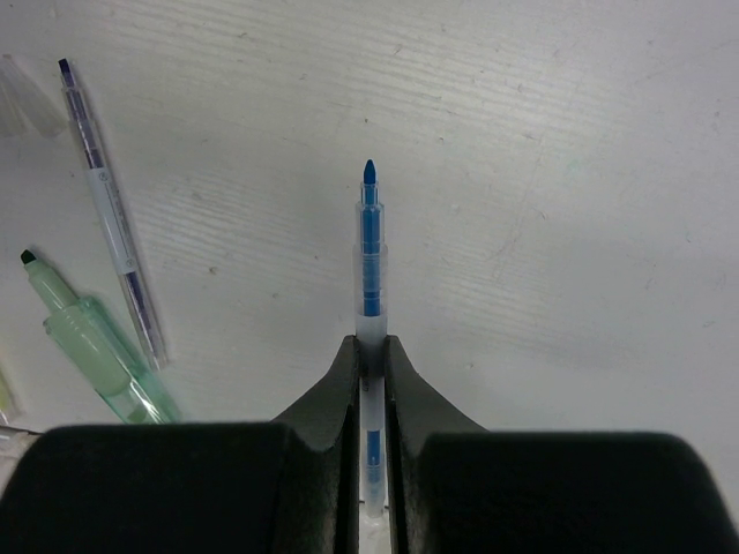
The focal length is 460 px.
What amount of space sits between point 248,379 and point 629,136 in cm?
21.5

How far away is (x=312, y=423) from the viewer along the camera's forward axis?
0.273 ft

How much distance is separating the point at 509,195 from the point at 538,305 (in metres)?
0.06

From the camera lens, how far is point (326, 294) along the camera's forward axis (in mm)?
221

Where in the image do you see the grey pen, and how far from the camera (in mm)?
[110, 208], 203 mm

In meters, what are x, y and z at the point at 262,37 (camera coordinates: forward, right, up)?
(0.189, -0.049, 0.104)

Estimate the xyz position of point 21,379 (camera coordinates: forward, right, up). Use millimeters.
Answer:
(232, -185, -49)

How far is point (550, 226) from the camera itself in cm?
21.2

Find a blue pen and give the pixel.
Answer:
(370, 248)

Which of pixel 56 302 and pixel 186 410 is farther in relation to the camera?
pixel 186 410

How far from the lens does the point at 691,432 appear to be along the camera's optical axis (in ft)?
0.81

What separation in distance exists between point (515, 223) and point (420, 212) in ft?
0.15

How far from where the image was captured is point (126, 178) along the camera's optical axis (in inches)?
8.05

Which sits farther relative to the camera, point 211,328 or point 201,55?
point 211,328

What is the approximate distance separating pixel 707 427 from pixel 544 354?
105mm

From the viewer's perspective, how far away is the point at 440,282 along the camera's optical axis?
0.720 feet

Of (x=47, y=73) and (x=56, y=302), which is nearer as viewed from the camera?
(x=47, y=73)

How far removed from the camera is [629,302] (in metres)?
0.22

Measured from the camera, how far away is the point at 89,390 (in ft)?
0.77
